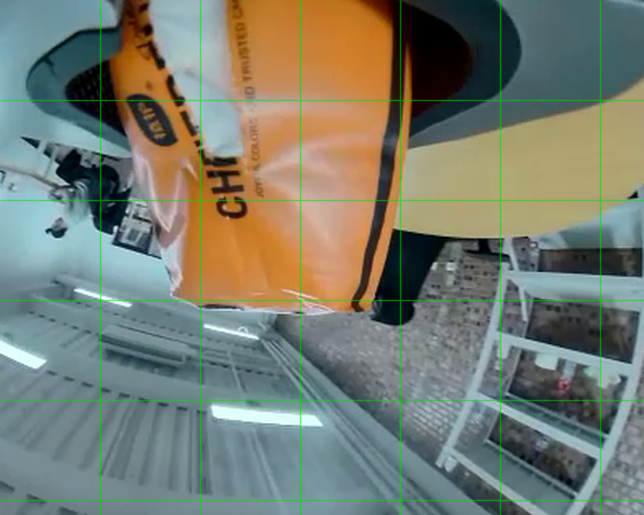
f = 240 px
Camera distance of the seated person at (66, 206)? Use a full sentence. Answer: Relative to the camera, the seated person at (66, 206) sits at a depth of 172 centimetres.
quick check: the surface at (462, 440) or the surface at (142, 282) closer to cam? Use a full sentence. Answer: Out of the surface at (462, 440) and the surface at (142, 282), closest to the camera is the surface at (462, 440).
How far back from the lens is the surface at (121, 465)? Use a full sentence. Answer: The z-distance from the camera to the surface at (121, 465) is 110 centimetres.
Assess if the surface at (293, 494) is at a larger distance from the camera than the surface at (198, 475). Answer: Yes.
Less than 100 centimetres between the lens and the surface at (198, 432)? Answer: No.
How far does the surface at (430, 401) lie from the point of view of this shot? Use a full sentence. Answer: The range from the camera to the surface at (430, 401) is 222 centimetres.
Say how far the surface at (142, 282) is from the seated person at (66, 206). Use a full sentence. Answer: The distance from the surface at (142, 282) to the seated person at (66, 206) is 294 centimetres.
